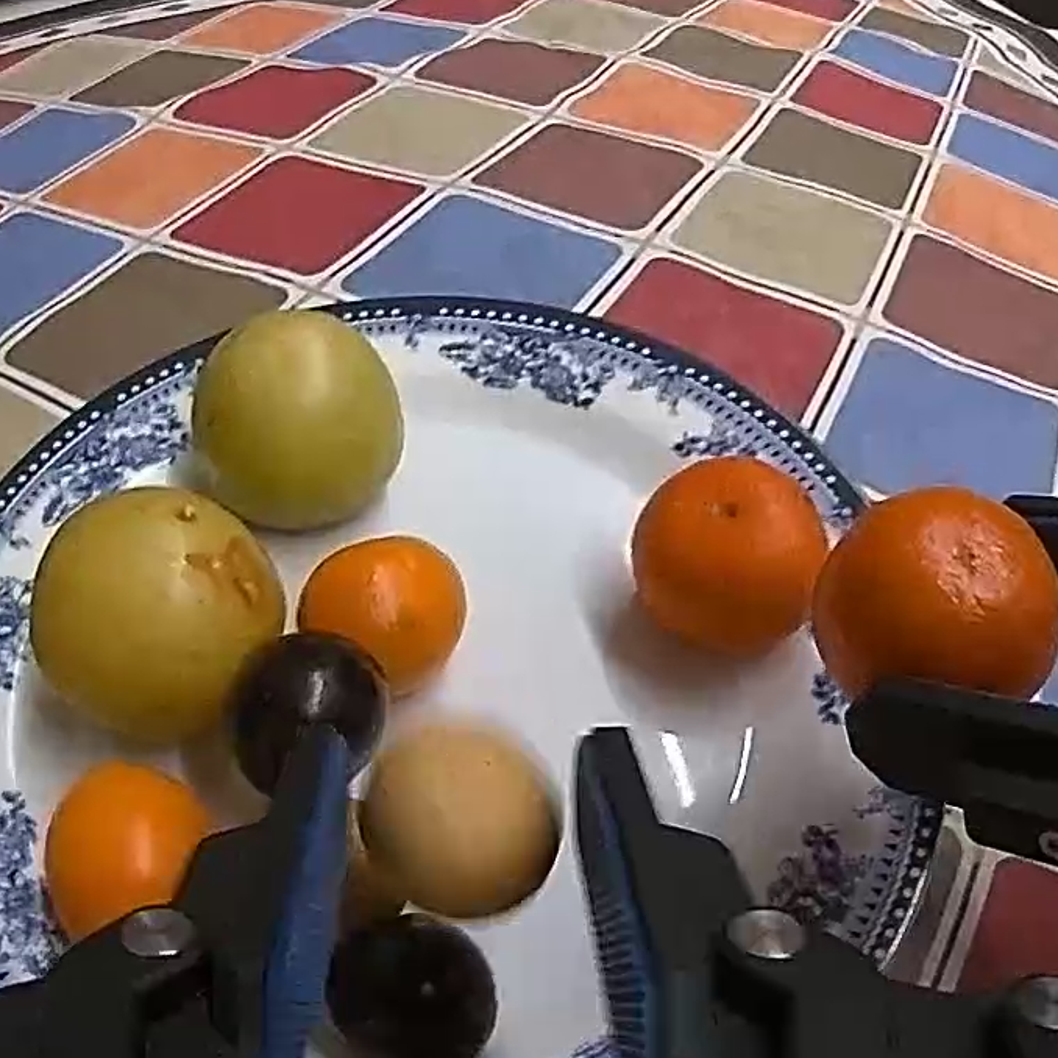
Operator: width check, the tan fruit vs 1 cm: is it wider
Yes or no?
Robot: yes
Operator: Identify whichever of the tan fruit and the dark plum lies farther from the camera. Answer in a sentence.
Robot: Of the tan fruit and the dark plum, the more distant from the viewpoint is the dark plum.
